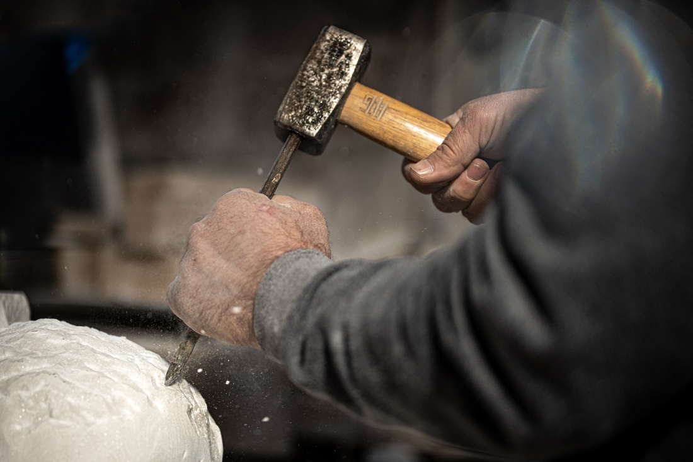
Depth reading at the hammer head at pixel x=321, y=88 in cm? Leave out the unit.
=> 49.3
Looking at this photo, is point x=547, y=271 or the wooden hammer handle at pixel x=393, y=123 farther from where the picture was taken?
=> wooden hammer handle at pixel x=393, y=123
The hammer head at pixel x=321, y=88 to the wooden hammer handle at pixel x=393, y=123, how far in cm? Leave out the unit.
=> 7.3
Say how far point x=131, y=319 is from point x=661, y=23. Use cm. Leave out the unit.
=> 58.2
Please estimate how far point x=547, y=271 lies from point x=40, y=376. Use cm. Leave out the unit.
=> 39.6
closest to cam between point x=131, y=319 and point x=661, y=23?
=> point x=661, y=23
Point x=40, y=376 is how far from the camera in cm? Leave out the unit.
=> 43.4
